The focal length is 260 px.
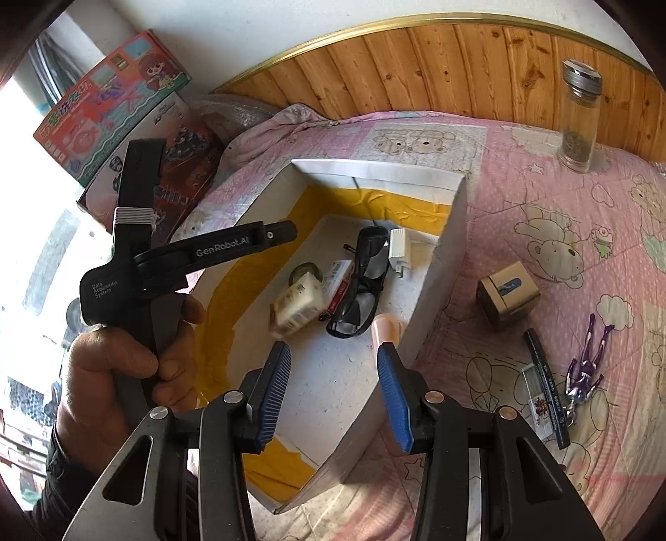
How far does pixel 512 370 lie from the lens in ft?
0.65

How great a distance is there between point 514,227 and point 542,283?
0.08 metres

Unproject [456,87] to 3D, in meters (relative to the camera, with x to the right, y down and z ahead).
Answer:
(0.243, -0.383, 0.352)

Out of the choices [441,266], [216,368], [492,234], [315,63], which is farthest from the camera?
[315,63]

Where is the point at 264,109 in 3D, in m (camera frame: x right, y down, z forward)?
(-0.191, -0.479, 0.576)

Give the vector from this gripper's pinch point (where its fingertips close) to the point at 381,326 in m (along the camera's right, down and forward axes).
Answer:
(0.045, 0.006, 0.110)

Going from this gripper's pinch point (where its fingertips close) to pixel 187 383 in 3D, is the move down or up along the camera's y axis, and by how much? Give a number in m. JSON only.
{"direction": "down", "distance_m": 0.034}

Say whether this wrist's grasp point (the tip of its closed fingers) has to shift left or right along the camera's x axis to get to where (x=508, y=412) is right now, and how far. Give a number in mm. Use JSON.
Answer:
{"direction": "right", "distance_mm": 57}

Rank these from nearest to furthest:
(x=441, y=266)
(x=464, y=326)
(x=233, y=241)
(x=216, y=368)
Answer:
1. (x=233, y=241)
2. (x=441, y=266)
3. (x=464, y=326)
4. (x=216, y=368)

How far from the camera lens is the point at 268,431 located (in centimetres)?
7.2

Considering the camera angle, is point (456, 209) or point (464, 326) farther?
point (464, 326)

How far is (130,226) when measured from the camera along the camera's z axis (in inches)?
4.19

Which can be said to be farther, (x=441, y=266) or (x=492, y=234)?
(x=492, y=234)

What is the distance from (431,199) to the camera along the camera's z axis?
9.23 inches

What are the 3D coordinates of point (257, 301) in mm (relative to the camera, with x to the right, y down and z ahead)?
(-104, 26, 342)

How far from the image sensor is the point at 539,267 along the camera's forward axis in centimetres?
22.8

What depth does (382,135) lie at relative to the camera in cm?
46.1

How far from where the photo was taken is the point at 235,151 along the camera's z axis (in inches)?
24.52

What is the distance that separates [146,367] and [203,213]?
598 millimetres

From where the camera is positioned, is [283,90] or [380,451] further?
[283,90]

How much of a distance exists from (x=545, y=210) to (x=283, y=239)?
1.118 ft

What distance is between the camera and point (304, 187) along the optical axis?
338 millimetres

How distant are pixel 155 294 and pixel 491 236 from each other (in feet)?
1.11

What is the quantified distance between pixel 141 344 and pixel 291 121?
0.66 m

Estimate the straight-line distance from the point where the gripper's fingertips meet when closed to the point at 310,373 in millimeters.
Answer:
179

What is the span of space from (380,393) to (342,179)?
0.24 meters

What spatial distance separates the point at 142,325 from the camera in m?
0.12
